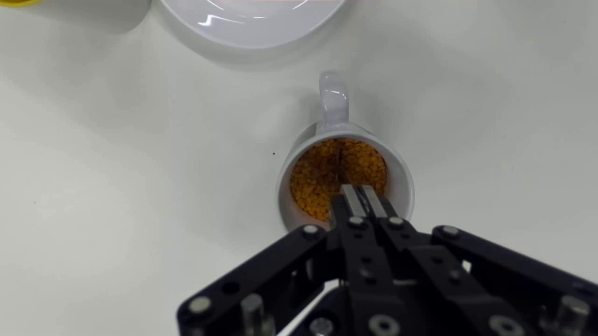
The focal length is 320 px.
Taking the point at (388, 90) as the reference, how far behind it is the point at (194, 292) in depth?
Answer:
~6.3 cm.
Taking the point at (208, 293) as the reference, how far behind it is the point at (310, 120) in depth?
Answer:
~21.1 cm.
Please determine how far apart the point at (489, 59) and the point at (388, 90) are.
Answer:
~8.7 cm.
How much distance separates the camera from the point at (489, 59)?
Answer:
~27.5 cm.
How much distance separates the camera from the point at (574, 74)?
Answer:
~27.3 cm.
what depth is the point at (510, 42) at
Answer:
~27.1 cm.
